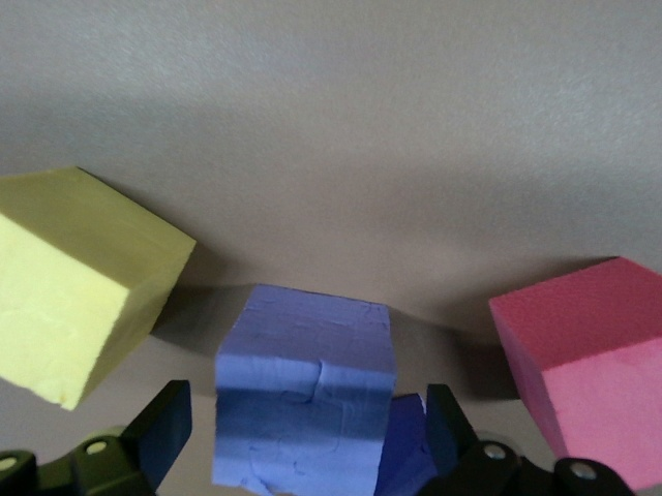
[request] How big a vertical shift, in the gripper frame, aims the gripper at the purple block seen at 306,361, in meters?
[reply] Up: 0.029 m.
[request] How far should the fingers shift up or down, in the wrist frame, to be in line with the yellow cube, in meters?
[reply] Up: 0.061 m.
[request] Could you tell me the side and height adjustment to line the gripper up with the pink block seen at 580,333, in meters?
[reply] Right: 0.098 m and up: 0.035 m.
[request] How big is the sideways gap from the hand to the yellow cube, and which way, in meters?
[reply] Left: 0.069 m.
